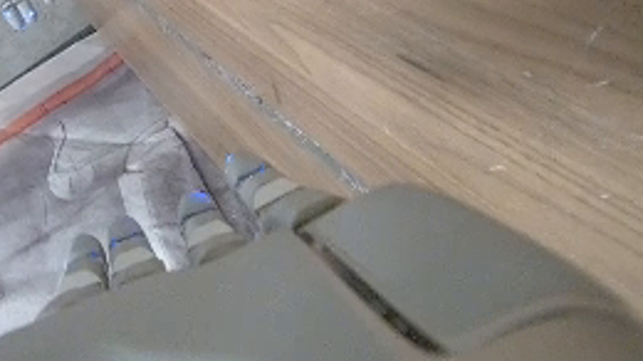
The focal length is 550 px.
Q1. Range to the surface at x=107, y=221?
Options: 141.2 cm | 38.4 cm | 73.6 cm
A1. 73.6 cm

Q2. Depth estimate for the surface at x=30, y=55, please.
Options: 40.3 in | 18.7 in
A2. 40.3 in

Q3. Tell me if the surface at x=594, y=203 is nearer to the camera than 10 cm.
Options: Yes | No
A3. No

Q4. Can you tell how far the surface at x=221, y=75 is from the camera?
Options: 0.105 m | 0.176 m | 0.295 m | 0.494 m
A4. 0.494 m

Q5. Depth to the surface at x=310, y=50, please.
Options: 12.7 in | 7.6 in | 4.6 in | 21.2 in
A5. 12.7 in

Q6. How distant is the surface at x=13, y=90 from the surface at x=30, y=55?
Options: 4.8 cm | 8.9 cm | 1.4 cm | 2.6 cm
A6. 8.9 cm

